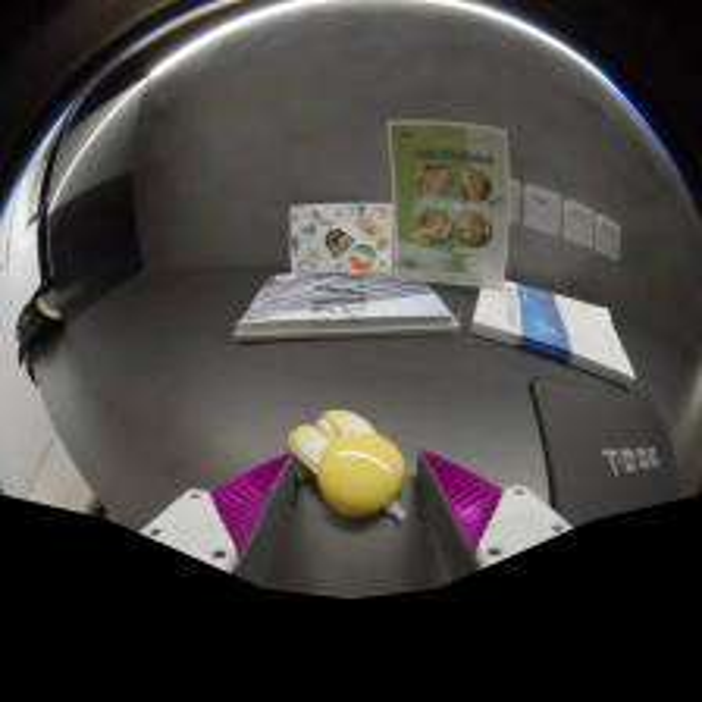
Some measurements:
Looking through the camera, the spot at pixel 195,255 is about 68.3cm away.
The image puts the spot at pixel 365,224 at a depth of 51.2cm.
The range from the camera to the spot at pixel 465,405 is 24.5cm.
Relative to the spot at pixel 349,459, the spot at pixel 468,164 is further back by 19.4cm.
The spot at pixel 387,230 is at a depth of 51.4cm.
The spot at pixel 390,242 and the spot at pixel 195,255 are 56.6cm apart.
